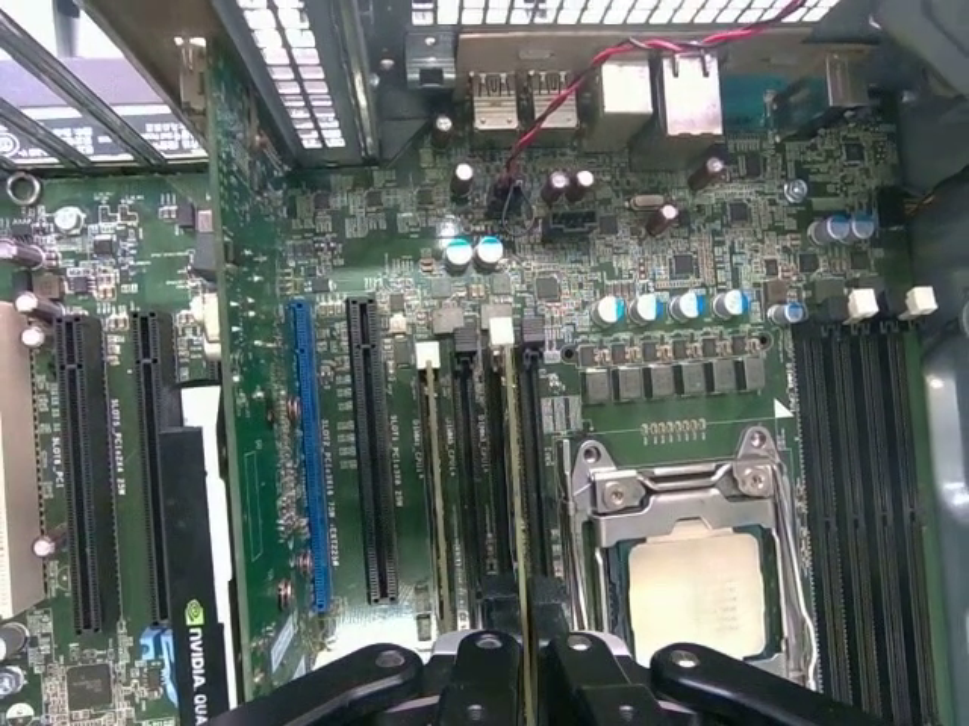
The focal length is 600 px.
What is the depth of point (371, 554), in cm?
17.8
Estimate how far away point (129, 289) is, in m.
0.178
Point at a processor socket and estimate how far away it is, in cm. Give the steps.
Position in the image: (697, 584)
Endpoints: (570, 571), (797, 554)
Size in the image = √((797 - 570)² + (571 - 554)²) = 228 px
Real size ≈ 7.4 cm
Depth = focal length × real size / size in the image = 600 × 7.4 / 228 = 19.5 cm
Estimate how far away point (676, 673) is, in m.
0.103
